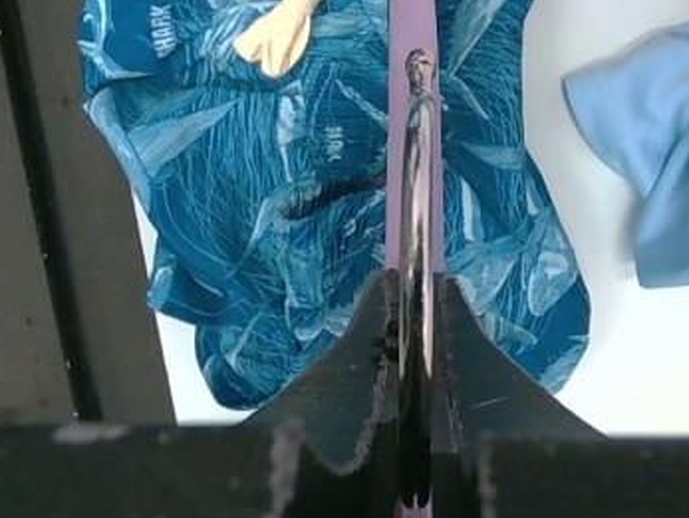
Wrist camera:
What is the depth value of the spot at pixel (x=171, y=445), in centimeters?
Its depth is about 3.6 cm.
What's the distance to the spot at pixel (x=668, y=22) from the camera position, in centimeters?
Somewhere near 40.3 cm.
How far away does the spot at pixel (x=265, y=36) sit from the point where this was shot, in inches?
Depth: 12.8 in.
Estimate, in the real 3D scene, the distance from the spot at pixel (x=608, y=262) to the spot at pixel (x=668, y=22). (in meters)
Estimated: 0.137 m.
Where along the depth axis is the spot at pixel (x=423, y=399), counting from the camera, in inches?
Estimated at 3.5 in.
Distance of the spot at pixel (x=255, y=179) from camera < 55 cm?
Yes
